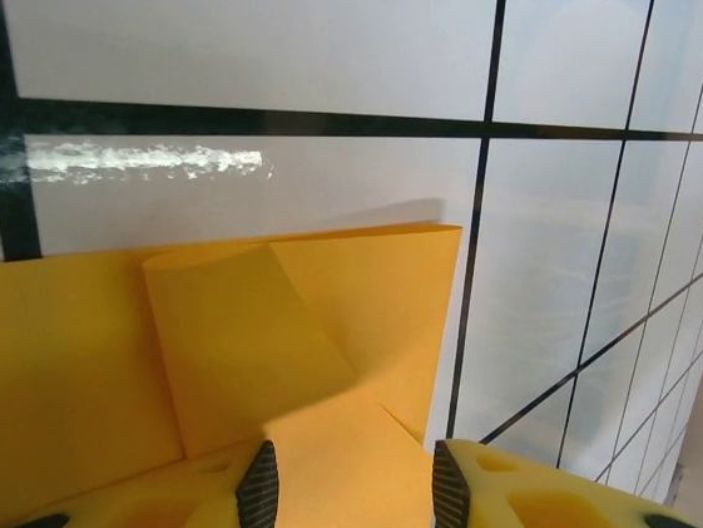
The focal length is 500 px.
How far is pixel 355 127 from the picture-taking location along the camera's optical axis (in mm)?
91

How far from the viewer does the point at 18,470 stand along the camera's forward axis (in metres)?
0.062

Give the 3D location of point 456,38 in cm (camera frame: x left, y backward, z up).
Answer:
(-2.2, -10.5, 4.7)

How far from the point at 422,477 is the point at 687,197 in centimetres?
25.0

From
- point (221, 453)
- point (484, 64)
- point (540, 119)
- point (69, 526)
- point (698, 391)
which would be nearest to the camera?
point (69, 526)

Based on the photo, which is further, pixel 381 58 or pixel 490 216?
pixel 490 216

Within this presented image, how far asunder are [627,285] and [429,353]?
165 mm

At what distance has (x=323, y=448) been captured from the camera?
0.331 feet

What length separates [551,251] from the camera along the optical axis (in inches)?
6.56

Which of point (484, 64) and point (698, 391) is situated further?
point (698, 391)

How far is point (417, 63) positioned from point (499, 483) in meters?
0.077

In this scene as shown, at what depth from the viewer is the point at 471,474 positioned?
0.073m

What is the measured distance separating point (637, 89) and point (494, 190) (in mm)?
101

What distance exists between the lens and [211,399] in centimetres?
7.9

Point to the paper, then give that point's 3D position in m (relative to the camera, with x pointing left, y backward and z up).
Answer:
(236, 340), at (0.019, -0.080, -0.012)

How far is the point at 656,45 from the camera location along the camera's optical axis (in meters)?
0.190

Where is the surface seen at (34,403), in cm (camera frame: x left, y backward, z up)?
(4.0, -6.2, -1.8)

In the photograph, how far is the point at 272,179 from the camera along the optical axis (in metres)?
0.081
